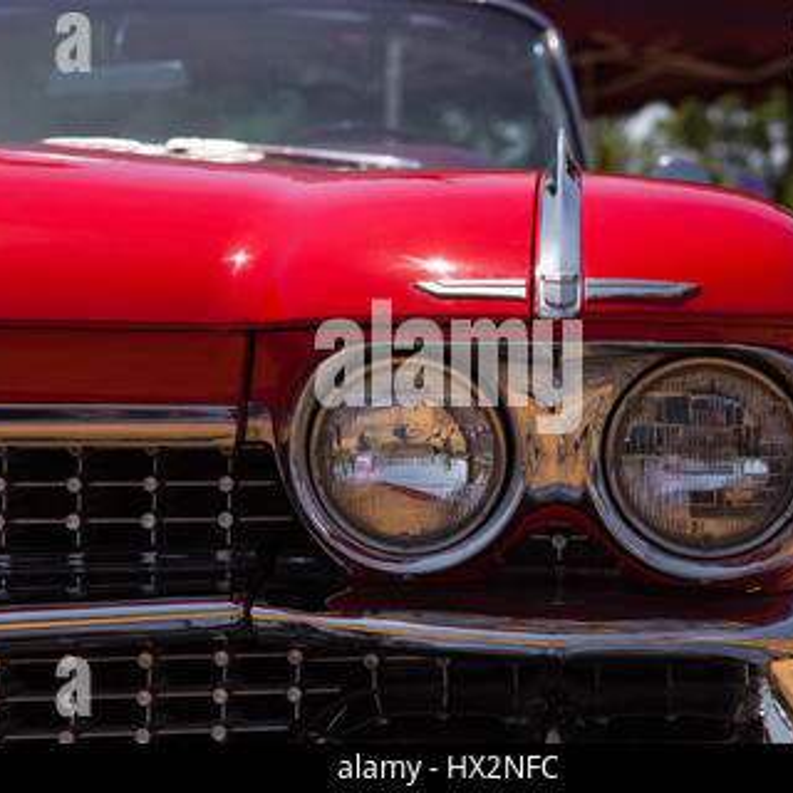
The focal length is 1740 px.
> Estimate the camera's range to the chrome hood ornament.
A) 4.6 m
B) 2.5 m
C) 1.3 m
D) 0.7 m
C
> Which one is more distant from the lens: the chrome trim strip near column 573, row 635 or the windshield wiper near column 236, row 152?
A) the chrome trim strip
B) the windshield wiper
B
> Distance from the spot at pixel column 638, row 511 to the windshield wiper near column 236, row 152?
A) 0.7 m
B) 1.4 m
A
> Which is nearer to us in this shot, the headlight lens near column 707, row 457 or the spot at pixel column 405, row 102?
A) the headlight lens near column 707, row 457
B) the spot at pixel column 405, row 102
A
> How far from the camera would you say the dual headlight is?
A) 1.3 m
B) 0.9 m
A
> Depth estimate for the spot at pixel column 268, row 546, please.
A) 1.4 m
B) 2.4 m
A
> what is distance of the spot at pixel column 638, row 511 to the camera
A) 1.3 m
B) 0.8 m
A
